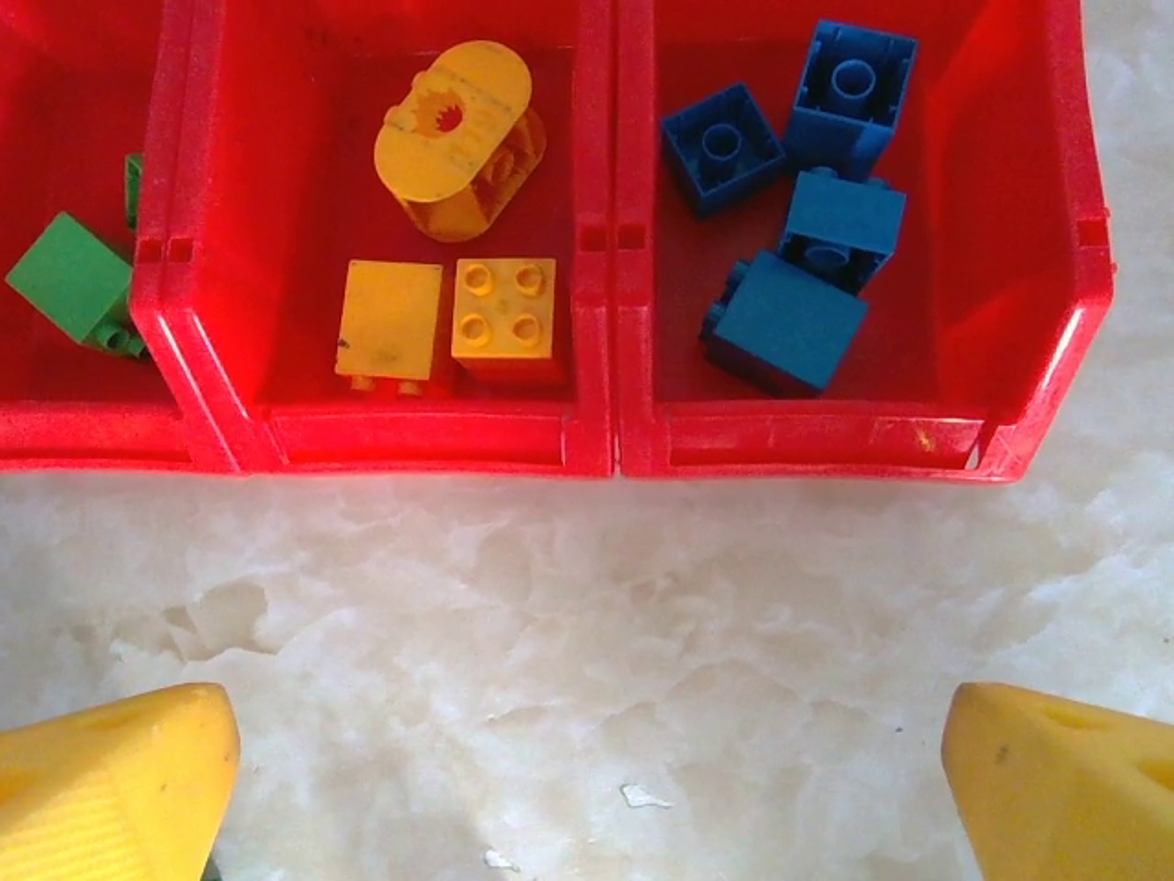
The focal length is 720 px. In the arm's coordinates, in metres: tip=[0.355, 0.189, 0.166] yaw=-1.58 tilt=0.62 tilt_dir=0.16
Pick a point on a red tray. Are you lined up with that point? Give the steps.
Red tray: pixel (606, 437)
Where the gripper would land, going straight down: (643, 625)
Offset right in the picture ≈ -0.009 m
Offset up in the picture ≈ 0.057 m
Picture right, in the arm's axes = (cos(yaw), sin(yaw)) = (cos(-1.58), sin(-1.58)) = (-0.009, -1.000)
Picture up, in the arm's axes = (-sin(yaw), cos(yaw)) = (1.000, -0.009)
Move = offset right × picture right + offset up × picture up = -0.009 × (-0.009, -1.000) + 0.057 × (1.000, -0.009) = (0.057, 0.008) m
New position = tip + move = (0.355, 0.189) + (0.057, 0.008) = (0.412, 0.197) m
Distance to move = √(0.057² + 0.008²) = 0.058 m
Lined up (within 0.02 m)? 0.058 ≥ 0.02, so no
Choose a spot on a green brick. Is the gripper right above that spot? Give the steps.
Green brick: pixel (70, 276)
Where the gripper would land, going straight down: (643, 625)
Offset right in the picture ≈ -0.192 m
Offset up in the picture ≈ 0.119 m
Picture right, in the arm's axes = (cos(yaw), sin(yaw)) = (cos(-1.58), sin(-1.58)) = (-0.009, -1.000)
Picture up, in the arm's axes = (-sin(yaw), cos(yaw)) = (1.000, -0.009)
Move = offset right × picture right + offset up × picture up = -0.192 × (-0.009, -1.000) + 0.119 × (1.000, -0.009) = (0.121, 0.191) m
New position = tip + move = (0.355, 0.189) + (0.121, 0.191) = (0.476, 0.380) m
Distance to move = √(0.121² + 0.191²) = 0.226 m
Lined up (within 0.02 m)? 0.226 ≥ 0.02, so no
